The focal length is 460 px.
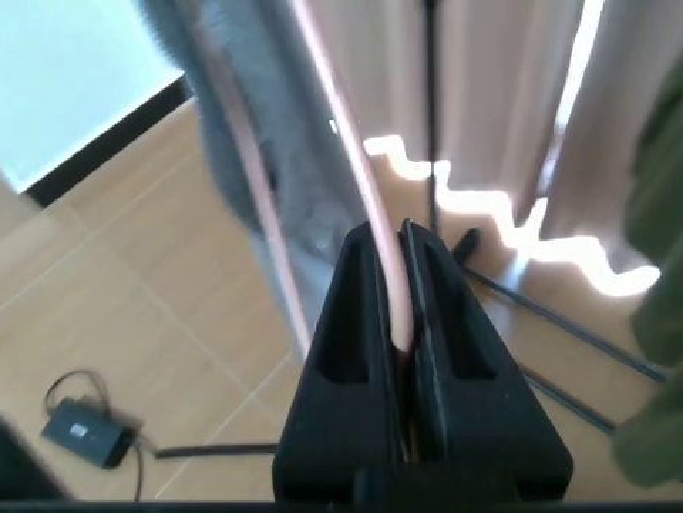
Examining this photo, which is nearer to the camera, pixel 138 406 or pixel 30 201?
pixel 138 406

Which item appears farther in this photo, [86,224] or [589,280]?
[86,224]

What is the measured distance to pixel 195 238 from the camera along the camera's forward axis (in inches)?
51.88

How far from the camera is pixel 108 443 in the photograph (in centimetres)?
103.4

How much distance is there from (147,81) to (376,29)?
1182mm

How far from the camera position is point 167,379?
1.14 m

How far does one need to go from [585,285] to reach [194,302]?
948 mm

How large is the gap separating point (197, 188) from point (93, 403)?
643mm

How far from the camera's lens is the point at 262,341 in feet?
3.71

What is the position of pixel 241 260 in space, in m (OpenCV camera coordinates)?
(-0.267, 0.008, 1.251)

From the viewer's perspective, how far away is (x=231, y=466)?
1.00 meters

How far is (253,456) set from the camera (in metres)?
1.00

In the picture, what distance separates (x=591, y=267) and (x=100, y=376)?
120.6 centimetres

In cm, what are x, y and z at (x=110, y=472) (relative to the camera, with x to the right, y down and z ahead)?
(-51.4, 48.0, 104.2)

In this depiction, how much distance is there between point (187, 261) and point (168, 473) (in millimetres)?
535

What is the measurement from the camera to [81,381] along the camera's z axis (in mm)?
1182

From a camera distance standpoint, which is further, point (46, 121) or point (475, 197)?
point (46, 121)

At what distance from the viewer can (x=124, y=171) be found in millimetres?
1505

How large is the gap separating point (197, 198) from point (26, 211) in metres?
0.60

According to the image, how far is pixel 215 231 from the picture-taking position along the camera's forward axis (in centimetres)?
131.3

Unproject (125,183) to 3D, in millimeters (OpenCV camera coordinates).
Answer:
(-678, -232, 1479)
